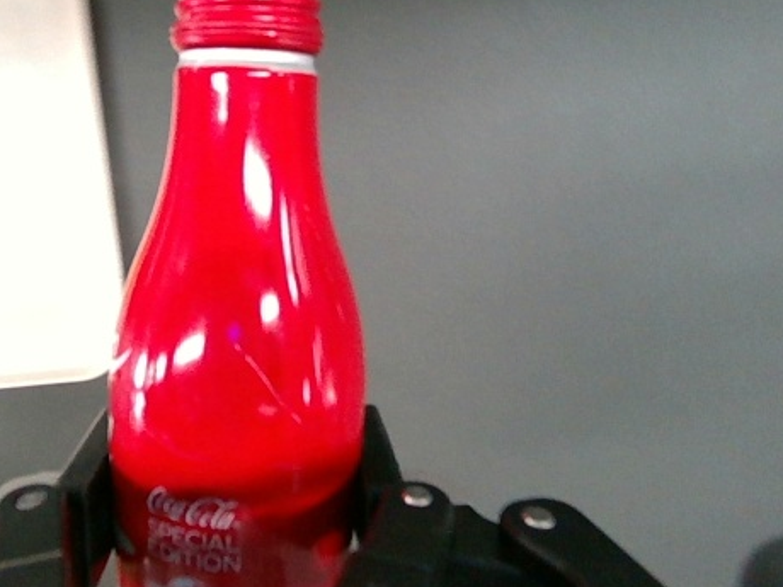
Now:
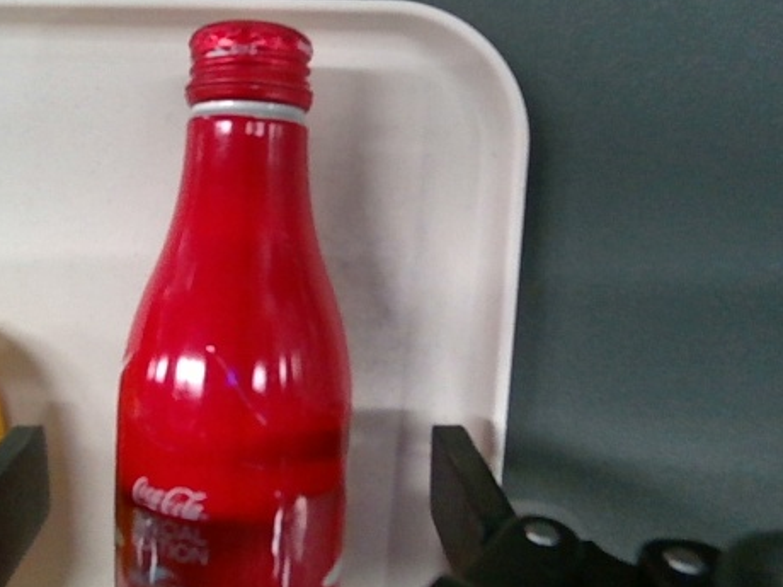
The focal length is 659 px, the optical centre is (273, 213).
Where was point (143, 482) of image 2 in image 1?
moved
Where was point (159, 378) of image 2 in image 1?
moved
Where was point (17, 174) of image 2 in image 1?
out of view
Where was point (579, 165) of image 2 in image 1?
[131, 7]
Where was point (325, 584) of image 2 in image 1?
moved
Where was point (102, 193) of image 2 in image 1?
out of view
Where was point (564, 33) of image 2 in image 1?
out of view
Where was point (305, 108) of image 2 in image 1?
moved
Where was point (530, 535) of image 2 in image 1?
on the gripper
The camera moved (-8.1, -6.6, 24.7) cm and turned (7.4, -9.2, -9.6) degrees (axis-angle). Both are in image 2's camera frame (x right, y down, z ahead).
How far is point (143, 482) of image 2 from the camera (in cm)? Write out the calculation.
In image 1: it moved, so can't triangulate
Estimated depth ≈ 13.2 cm
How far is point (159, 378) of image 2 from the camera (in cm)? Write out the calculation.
In image 1: it moved, so can't triangulate
Estimated depth ≈ 13.2 cm
